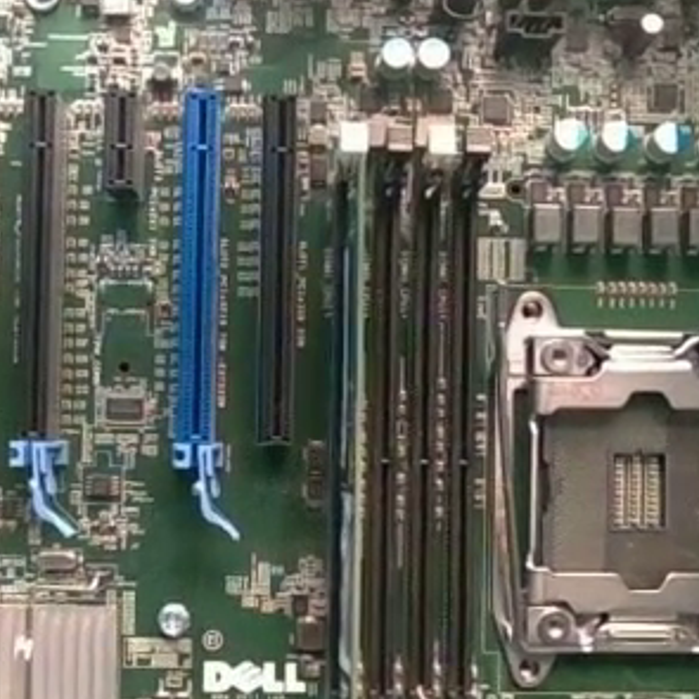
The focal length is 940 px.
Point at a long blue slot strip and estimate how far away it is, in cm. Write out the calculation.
Pixel: (195, 441)
Endpoints: (187, 91), (206, 519)
Span in the image = √((206 − 187)² + (519 − 91)²) = 428 px
True span ≈ 10.8 cm
Depth = focal length × true span / span in the image = 940 × 10.8 / 428 = 23.7 cm
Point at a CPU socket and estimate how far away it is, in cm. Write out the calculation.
Pixel: (631, 472)
Endpoints: (637, 332), (637, 652)
Span in the image = 652 − 332 = 320 px
True span ≈ 8.4 cm
Depth = focal length × true span / span in the image = 940 × 8.4 / 320 = 24.7 cm
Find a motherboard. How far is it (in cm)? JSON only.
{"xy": [394, 494], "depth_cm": 24.4}
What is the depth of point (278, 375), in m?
0.242
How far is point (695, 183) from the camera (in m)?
0.250
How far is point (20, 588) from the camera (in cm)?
24.4
